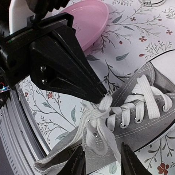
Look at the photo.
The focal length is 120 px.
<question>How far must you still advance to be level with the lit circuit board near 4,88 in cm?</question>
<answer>22.6 centimeters</answer>
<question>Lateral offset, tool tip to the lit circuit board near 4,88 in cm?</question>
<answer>Left: 31.4 centimeters</answer>
